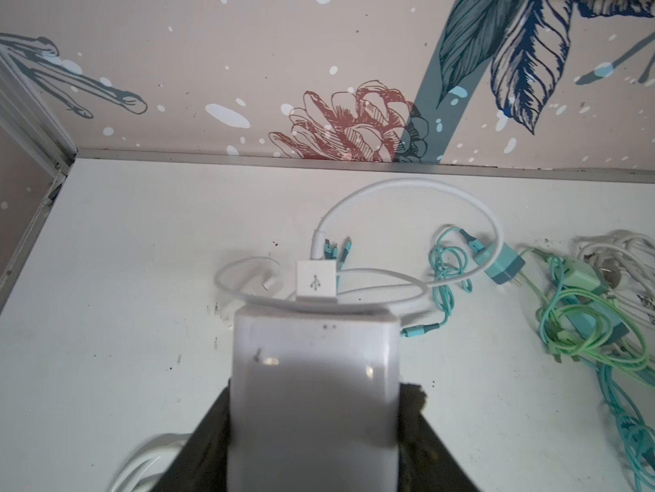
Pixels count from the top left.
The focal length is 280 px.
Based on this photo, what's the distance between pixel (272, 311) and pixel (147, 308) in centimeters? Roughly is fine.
31
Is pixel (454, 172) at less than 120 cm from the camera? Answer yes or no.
Yes
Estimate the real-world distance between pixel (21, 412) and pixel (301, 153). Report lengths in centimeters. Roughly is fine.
45
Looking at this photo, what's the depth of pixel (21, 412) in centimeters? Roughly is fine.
25
